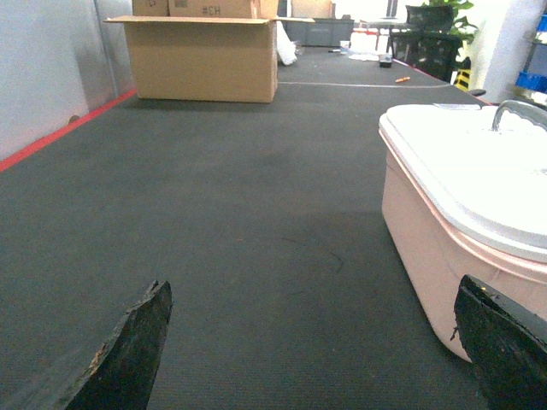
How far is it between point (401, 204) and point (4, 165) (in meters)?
0.782

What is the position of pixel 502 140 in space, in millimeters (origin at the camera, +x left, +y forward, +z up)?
(-235, 363, 77)

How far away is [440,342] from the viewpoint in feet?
1.115

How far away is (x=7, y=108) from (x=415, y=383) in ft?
3.041

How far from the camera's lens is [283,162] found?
2.393ft

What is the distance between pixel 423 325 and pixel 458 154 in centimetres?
17.8

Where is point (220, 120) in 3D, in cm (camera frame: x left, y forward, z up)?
(17.1, 97.8, 26.5)

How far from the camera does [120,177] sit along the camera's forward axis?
2.145 feet

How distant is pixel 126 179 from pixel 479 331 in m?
0.661

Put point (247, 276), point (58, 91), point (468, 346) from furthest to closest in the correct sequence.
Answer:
point (58, 91), point (247, 276), point (468, 346)

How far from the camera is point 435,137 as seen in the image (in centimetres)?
37.0

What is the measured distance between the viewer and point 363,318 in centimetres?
36.5

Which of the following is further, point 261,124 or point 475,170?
point 261,124

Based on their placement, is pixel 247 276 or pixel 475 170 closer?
pixel 475 170

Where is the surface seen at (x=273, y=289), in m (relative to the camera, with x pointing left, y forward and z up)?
(0.009, 0.400, -0.088)

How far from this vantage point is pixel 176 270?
1.397ft

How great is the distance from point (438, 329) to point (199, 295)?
25.1 cm

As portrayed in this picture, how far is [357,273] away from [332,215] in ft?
0.455

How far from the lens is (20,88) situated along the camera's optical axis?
2.578 feet

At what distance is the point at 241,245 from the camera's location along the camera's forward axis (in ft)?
1.545

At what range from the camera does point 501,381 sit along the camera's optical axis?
0.267 feet

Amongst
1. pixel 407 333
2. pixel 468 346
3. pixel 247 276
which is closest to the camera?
pixel 468 346

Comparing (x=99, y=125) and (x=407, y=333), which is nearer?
(x=407, y=333)
